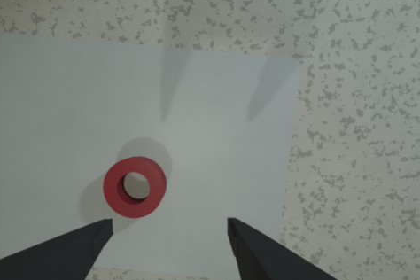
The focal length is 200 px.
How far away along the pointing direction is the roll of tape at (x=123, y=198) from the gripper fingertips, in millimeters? 63 millimeters.
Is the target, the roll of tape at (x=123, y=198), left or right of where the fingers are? Left.
